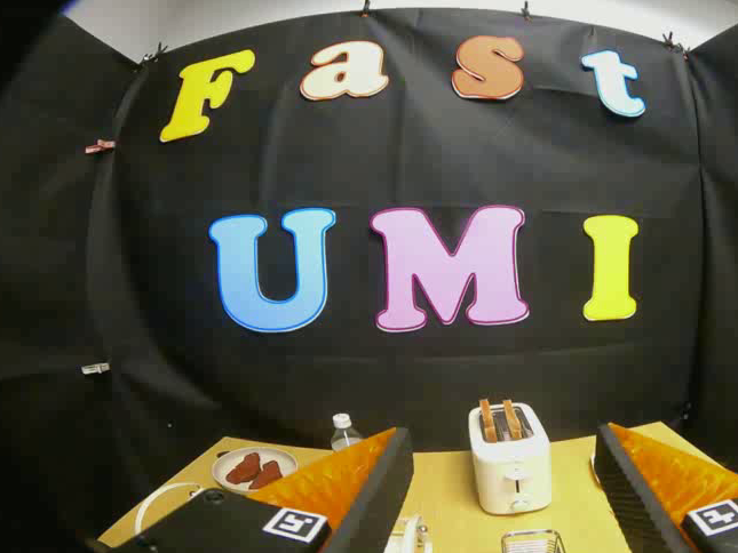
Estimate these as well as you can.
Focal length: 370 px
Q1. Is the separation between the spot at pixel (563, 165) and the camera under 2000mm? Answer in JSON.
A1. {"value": true}

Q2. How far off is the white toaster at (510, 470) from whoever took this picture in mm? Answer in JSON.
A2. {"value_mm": 453}

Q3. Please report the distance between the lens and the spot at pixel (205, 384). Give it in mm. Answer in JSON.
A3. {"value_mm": 912}

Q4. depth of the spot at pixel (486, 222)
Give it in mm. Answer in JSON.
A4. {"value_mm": 815}

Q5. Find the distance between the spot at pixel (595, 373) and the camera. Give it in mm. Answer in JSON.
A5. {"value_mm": 791}

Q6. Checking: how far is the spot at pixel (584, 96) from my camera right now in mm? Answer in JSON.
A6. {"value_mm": 798}

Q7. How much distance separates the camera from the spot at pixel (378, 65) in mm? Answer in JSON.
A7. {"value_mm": 867}

